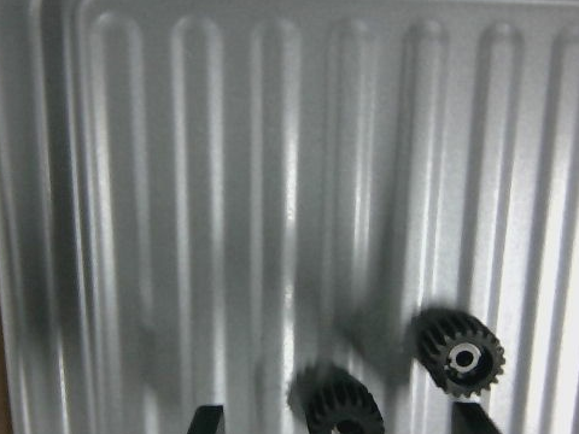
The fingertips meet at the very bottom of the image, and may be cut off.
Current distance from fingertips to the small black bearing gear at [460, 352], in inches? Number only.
1.6

